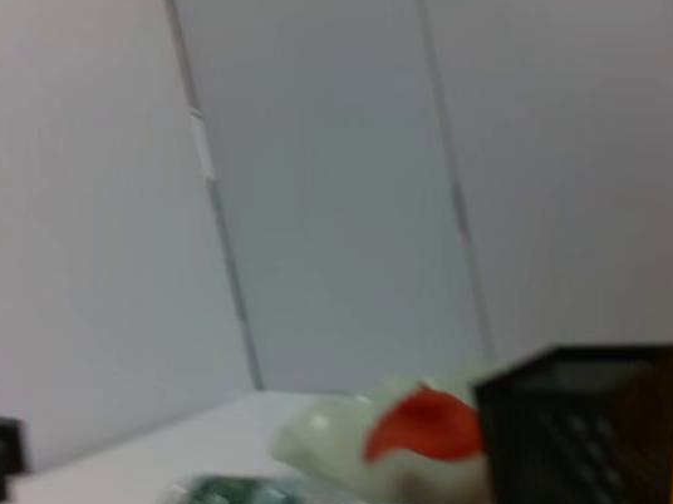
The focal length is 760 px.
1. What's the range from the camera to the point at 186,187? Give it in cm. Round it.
97 centimetres.
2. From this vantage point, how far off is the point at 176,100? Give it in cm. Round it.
97 centimetres.
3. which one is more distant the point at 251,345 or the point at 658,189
The point at 251,345.
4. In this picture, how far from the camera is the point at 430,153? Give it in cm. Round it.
70 centimetres.
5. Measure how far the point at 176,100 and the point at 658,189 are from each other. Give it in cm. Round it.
62 centimetres.
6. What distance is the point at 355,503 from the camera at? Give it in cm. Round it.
42 centimetres.
